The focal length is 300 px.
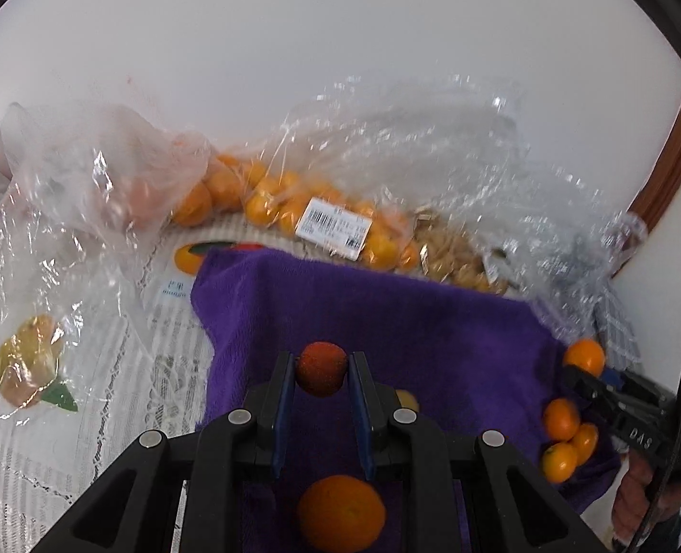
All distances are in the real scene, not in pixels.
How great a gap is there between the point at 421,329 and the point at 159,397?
0.188 m

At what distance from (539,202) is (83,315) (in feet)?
1.368

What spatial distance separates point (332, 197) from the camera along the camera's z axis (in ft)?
0.853

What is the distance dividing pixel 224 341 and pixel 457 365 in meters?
0.173

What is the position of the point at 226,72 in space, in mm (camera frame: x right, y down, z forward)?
(-108, -204, 224)

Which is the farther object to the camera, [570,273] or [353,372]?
[570,273]

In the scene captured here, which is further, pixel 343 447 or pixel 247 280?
pixel 247 280

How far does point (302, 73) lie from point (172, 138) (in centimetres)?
14.3

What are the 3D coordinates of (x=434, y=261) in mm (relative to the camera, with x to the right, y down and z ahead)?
(93, -15, 281)

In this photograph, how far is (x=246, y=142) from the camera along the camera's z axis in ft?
0.844

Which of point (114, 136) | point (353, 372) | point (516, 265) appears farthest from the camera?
point (516, 265)

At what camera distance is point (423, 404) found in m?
0.178

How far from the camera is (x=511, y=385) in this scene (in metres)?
0.213

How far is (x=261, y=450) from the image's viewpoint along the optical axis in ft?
0.222

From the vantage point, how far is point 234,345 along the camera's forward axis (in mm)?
132

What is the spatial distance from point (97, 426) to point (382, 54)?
0.369m

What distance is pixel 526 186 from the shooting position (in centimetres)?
26.3

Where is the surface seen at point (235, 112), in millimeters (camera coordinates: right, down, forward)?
(-104, -170, 254)

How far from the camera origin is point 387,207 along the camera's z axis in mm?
277

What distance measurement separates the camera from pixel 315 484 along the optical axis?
0.105m

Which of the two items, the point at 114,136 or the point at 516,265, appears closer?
the point at 114,136

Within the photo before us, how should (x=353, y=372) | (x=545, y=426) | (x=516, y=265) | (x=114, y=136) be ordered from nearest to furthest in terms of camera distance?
1. (x=353, y=372)
2. (x=114, y=136)
3. (x=545, y=426)
4. (x=516, y=265)

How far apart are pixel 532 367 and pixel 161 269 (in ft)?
1.108
